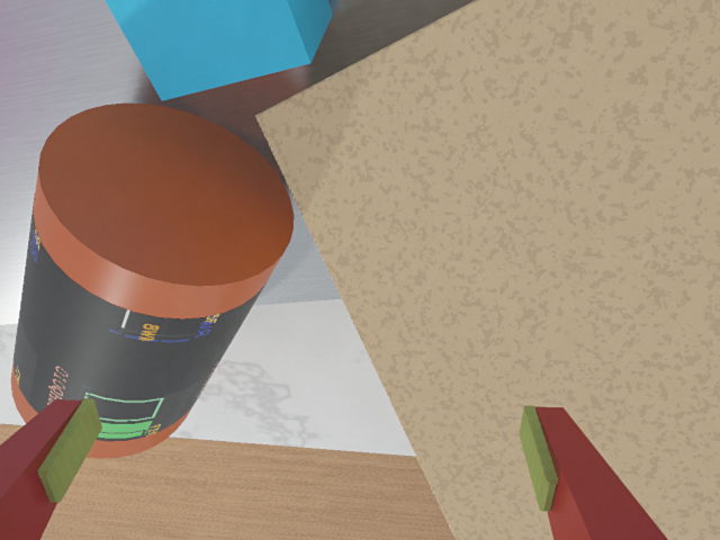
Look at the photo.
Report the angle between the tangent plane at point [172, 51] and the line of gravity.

90°

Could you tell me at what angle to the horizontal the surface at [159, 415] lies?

42°

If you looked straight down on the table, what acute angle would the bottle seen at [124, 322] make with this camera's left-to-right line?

63°

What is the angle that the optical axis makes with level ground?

46°

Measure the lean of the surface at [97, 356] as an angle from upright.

90°

